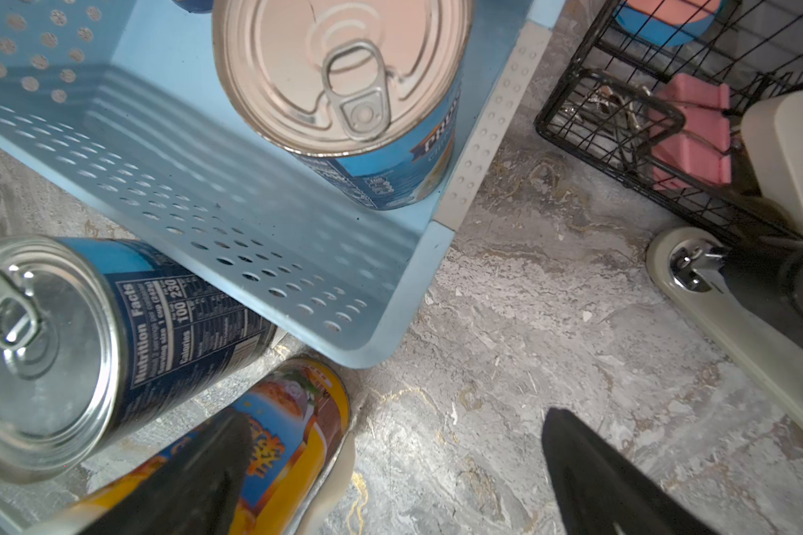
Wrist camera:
[request] Relative to the gripper, where exactly is the blue basket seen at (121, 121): left/right, above/below, ahead/behind? Use cm. Return JSON. Use signs: + is left and up and forward.
[reply] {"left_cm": 21.2, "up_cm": 5.6, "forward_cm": 19.0}
[request] How far must I push the gripper forward so the fingertips line up with the silver-topped can seen at (339, 39)? Use cm. Return JSON.
[reply] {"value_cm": 6.2}
[request] The silver-topped can seen at (339, 39) left of the gripper? Return JSON.
[reply] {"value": true}
[request] Please report the up or down distance, in the wrist camera image, between the gripper's pointing line and the silver-topped can seen at (339, 39). Use cm. Return JSON. Count up as positive.
[reply] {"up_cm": 9.7}
